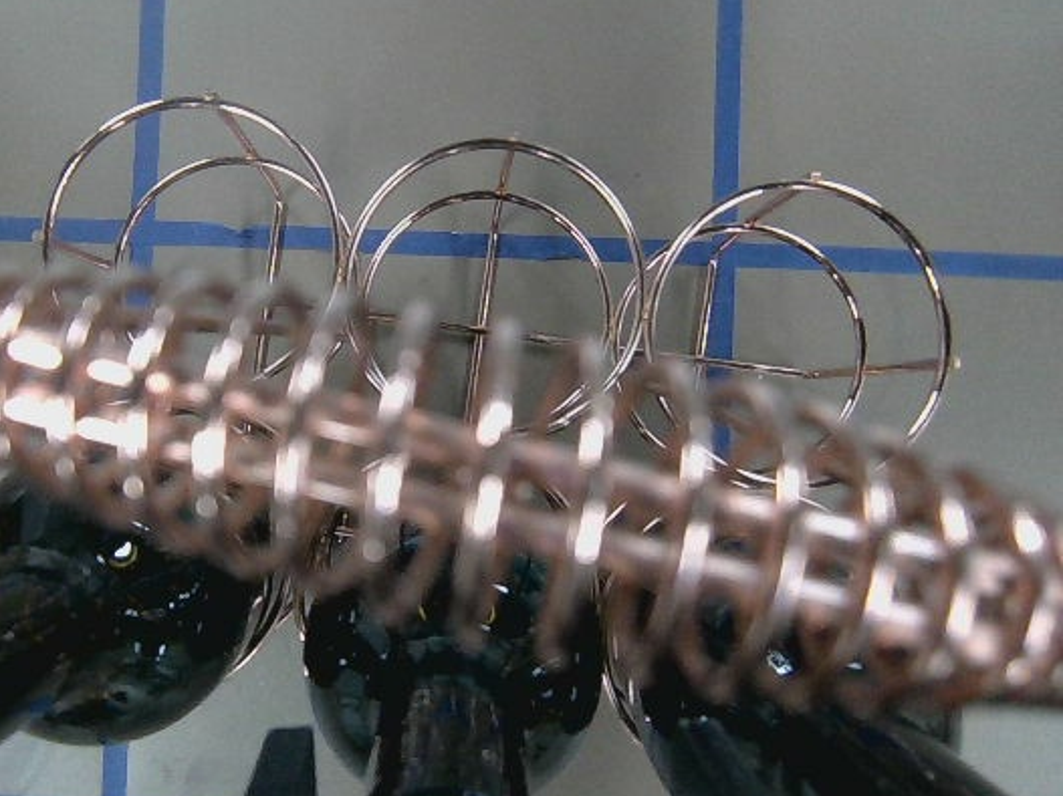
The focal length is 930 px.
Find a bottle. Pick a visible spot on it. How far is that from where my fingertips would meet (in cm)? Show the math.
Where the fingertips would meet: pixel (492, 771), depth ≈ 16.0 cm
Bottle: pixel (454, 728), depth ≈ 15.0 cm
Forward = object depth − fingertip depth = 15.0 − 16.0 = -1.0 cm
Right of the fingertips ≈ -0.7 cm
Down from the fingertips ≈ -1.0 cm
Distance = √(forward² + right² + down²) = √((-1.0)² + (-0.7)² + (-1.0)²) = 1.6 cm
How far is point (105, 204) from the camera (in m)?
0.38
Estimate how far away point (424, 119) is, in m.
0.38
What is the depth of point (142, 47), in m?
0.38
